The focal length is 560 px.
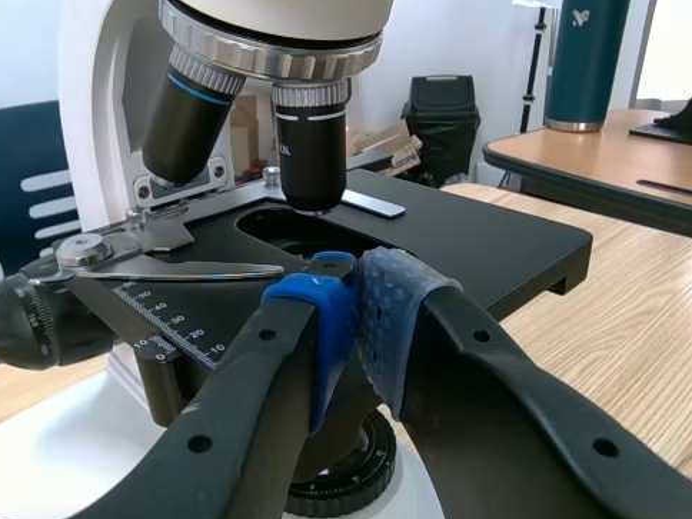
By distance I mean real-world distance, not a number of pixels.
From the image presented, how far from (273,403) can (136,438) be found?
218mm

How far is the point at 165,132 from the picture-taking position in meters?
0.17

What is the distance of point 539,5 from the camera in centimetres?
218.9

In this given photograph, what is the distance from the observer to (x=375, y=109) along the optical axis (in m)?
2.15

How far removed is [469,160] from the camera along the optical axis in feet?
7.72

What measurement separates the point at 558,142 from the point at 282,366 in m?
0.96

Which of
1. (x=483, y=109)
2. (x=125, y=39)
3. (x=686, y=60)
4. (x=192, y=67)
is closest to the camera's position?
(x=192, y=67)

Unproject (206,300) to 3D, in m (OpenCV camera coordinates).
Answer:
(-0.040, 0.012, 0.160)

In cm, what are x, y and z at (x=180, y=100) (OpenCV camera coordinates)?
(-4.9, -4.7, 16.5)

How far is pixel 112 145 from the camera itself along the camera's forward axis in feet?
0.74

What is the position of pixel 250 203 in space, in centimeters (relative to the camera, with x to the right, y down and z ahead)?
(-3.9, -2.3, 23.0)

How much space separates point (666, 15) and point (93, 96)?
3.88 meters

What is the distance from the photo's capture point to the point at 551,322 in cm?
47.3

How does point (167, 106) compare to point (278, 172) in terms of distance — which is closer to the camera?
point (167, 106)

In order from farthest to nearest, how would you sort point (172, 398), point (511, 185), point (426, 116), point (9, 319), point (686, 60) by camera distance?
point (686, 60)
point (426, 116)
point (511, 185)
point (9, 319)
point (172, 398)

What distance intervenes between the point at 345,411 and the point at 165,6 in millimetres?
121

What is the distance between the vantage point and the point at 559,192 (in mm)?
812

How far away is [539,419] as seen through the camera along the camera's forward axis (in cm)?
7.4

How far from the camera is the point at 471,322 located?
9.8cm

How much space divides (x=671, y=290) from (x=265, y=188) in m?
0.43

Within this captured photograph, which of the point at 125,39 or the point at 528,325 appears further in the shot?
the point at 528,325

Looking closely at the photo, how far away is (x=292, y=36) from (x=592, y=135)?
0.95 metres
